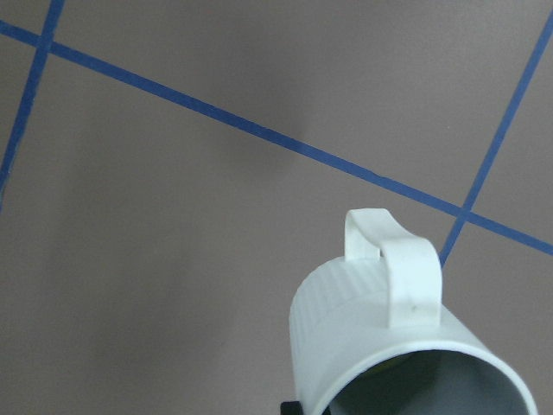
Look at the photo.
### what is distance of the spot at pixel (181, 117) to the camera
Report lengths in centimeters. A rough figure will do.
~34 cm

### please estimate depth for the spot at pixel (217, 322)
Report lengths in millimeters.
~382 mm

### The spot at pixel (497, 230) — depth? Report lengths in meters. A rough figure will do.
~0.39 m

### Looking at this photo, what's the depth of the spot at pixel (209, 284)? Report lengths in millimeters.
~374 mm

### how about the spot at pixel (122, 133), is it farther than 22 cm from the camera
yes

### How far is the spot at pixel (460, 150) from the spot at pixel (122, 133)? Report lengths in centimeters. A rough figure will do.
~30 cm

